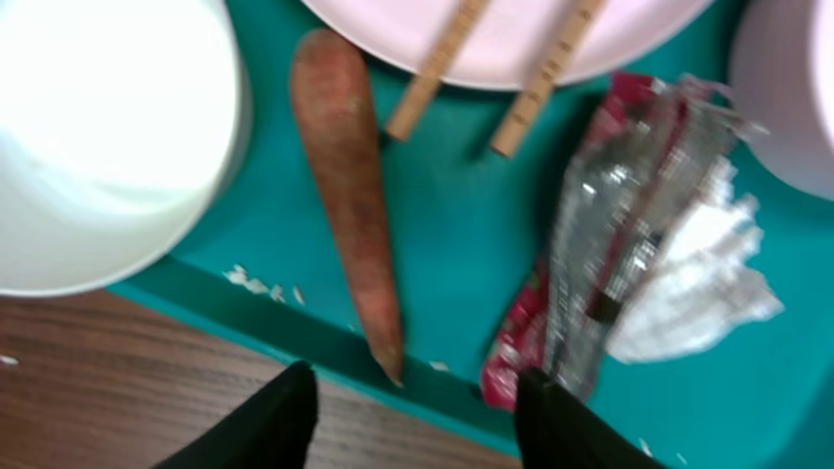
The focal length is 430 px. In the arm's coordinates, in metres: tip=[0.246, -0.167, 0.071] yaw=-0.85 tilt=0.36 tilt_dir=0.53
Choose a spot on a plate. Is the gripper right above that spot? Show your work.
Plate: pixel (392, 26)
Spot straight below the gripper: (403, 306)
Error right in the picture: about -0.004 m
Error up in the picture: about 0.103 m
Picture right, in the arm's axes = (cos(yaw), sin(yaw)) = (cos(-0.85), sin(-0.85)) = (0.660, -0.751)
Picture up, in the arm's axes = (-sin(yaw), cos(yaw)) = (0.751, 0.660)
Move = error right * picture right + error up * picture up = -0.004 * (0.660, -0.751) + 0.103 * (0.751, 0.660) = (0.075, 0.071) m
New position = tip + move = (0.246, -0.167) + (0.075, 0.071) = (0.321, -0.096) m
Distance to move = sqrt(0.075^2 + 0.071^2) = 0.103 m
Lined up (within 0.02 m)? 0.103 >= 0.02, so no
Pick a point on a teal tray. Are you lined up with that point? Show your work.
Teal tray: pixel (725, 405)
Spot straight below the gripper: (403, 306)
Error right in the picture: about 0.141 m
Error up in the picture: about -0.048 m
Picture right, in the arm's axes = (cos(yaw), sin(yaw)) = (cos(-0.85), sin(-0.85)) = (0.660, -0.751)
Picture up, in the arm's axes = (-sin(yaw), cos(yaw)) = (0.751, 0.660)
Move = error right * picture right + error up * picture up = 0.141 * (0.660, -0.751) + (-0.048) * (0.751, 0.660) = (0.057, -0.138) m
New position = tip + move = (0.246, -0.167) + (0.057, -0.138) = (0.303, -0.305) m
Distance to move = sqrt(0.057^2 + (-0.138)^2) = 0.149 m
Lined up (within 0.02 m)? 0.149 >= 0.02, so no
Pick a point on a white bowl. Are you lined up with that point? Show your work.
White bowl: pixel (125, 112)
Spot straight below the gripper: (403, 306)
Error right in the picture: about -0.102 m
Error up in the picture: about 0.073 m
Picture right, in the arm's axes = (cos(yaw), sin(yaw)) = (cos(-0.85), sin(-0.85)) = (0.660, -0.751)
Picture up, in the arm's axes = (-sin(yaw), cos(yaw)) = (0.751, 0.660)
Move = error right * picture right + error up * picture up = -0.102 * (0.660, -0.751) + 0.073 * (0.751, 0.660) = (-0.012, 0.125) m
New position = tip + move = (0.246, -0.167) + (-0.012, 0.125) = (0.234, -0.042) m
Distance to move = sqrt((-0.012)^2 + 0.125^2) = 0.126 m
Lined up (within 0.02 m)? 0.126 >= 0.02, so no
